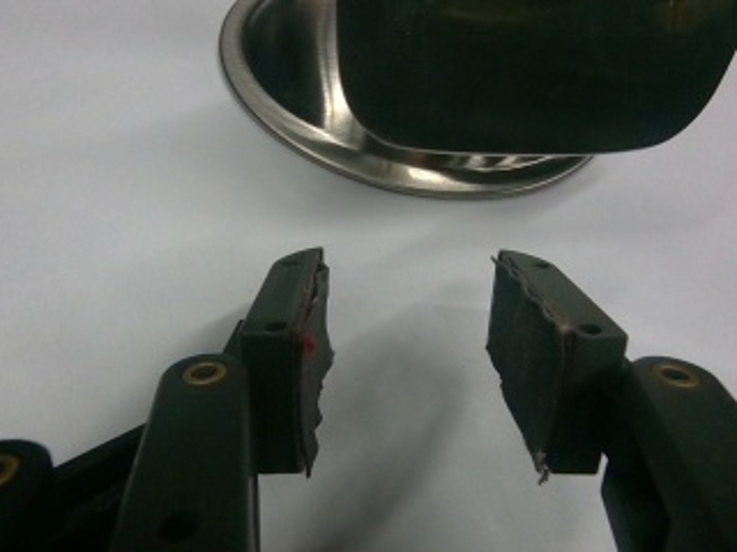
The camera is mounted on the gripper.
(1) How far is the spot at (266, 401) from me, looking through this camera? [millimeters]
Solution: 71
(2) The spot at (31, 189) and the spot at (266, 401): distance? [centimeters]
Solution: 11
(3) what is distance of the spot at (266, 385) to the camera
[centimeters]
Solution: 7
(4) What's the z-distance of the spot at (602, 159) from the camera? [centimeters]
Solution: 18
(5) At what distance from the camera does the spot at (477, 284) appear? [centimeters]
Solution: 14
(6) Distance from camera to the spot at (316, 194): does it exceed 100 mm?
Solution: Yep
